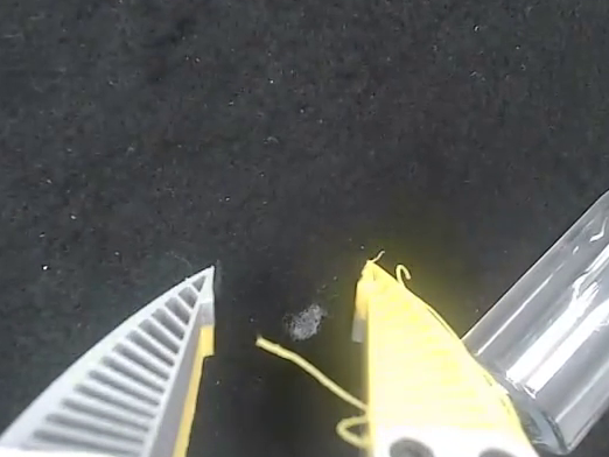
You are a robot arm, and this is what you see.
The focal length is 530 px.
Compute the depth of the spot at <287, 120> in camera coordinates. 158 mm
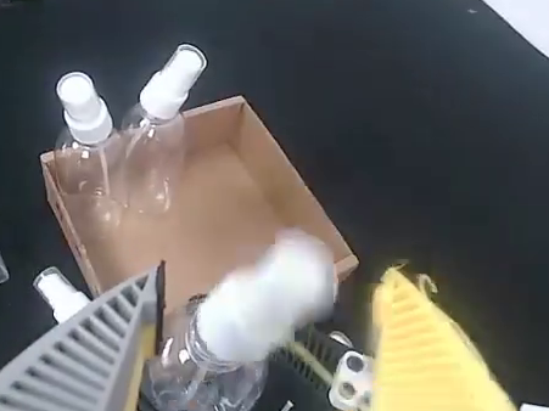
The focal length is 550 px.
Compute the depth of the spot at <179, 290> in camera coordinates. 399 mm
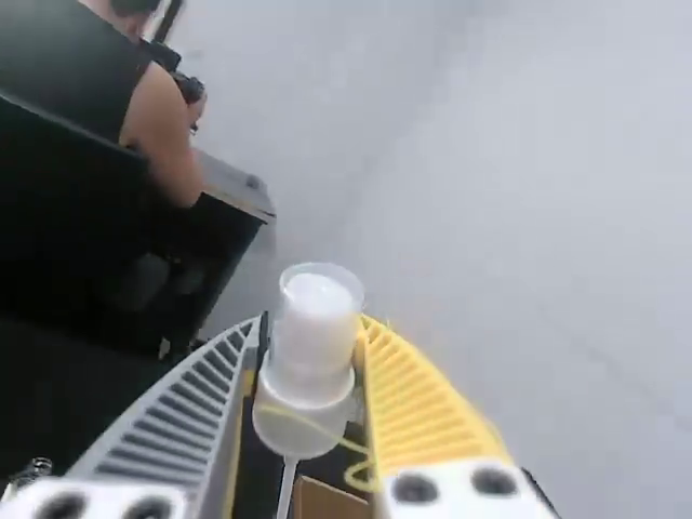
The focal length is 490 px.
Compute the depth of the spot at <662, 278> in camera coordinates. 589 mm
